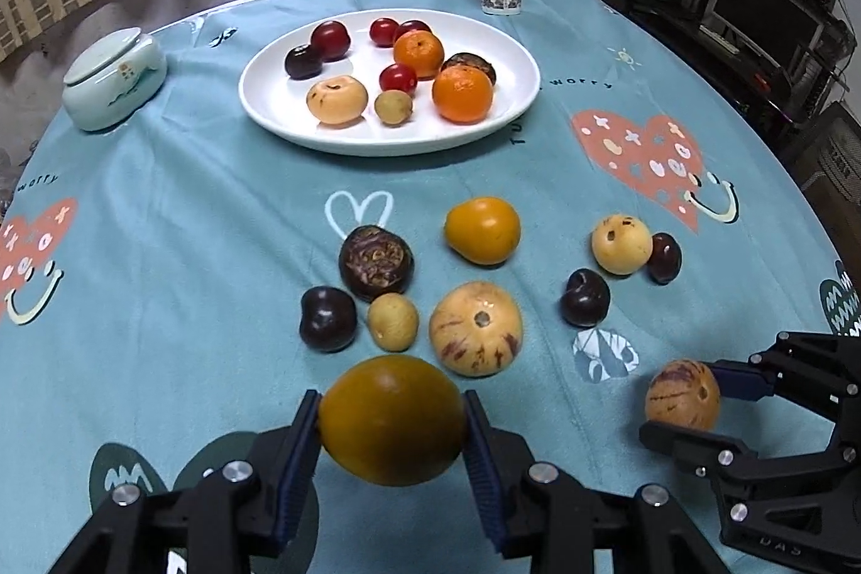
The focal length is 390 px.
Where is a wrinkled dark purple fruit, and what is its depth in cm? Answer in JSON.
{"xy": [586, 297], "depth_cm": 18.6}
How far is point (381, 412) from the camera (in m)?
0.096
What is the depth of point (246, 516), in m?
0.065
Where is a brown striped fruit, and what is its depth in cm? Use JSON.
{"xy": [684, 393], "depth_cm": 13.0}
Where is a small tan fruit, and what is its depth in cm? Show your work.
Position in the image: (394, 319)
Opposite edges: (367, 322), (418, 322)
Apparent span = 418 − 367 = 51 px
Actual span ≈ 2.5 cm
Distance from the camera = focal length × actual span ÷ apparent span = 390 × 2.5 ÷ 51 = 19.1 cm
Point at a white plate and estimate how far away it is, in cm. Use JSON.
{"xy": [271, 98], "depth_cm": 29.0}
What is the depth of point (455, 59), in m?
0.276
